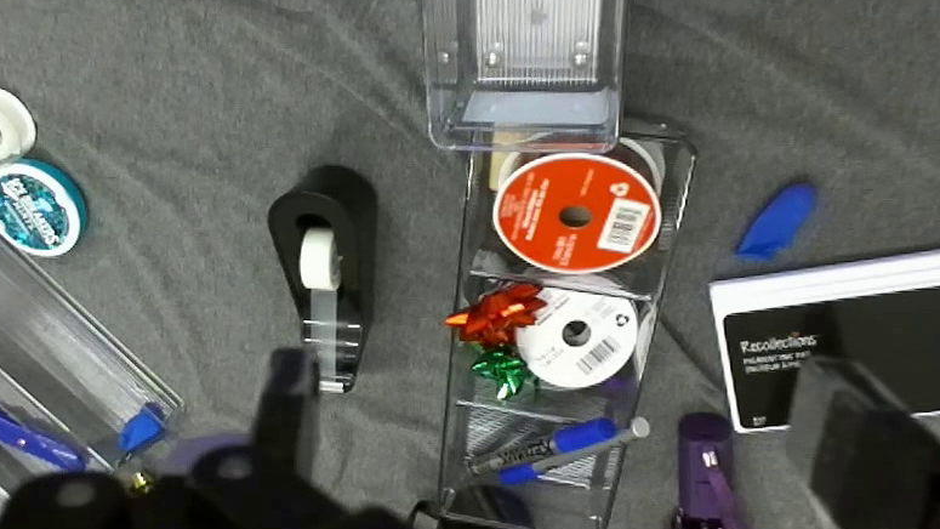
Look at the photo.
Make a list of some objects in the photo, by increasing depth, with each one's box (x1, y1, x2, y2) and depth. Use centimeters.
1. ribbon spool: [492, 140, 665, 274]; 54.4 cm
2. black tape dispenser: [268, 166, 377, 393]; 59.1 cm
3. red gift bow: [445, 283, 546, 348]; 60.7 cm
4. ribbon spool: [517, 288, 642, 389]; 61.8 cm
5. blue marker: [468, 417, 619, 474]; 65.0 cm

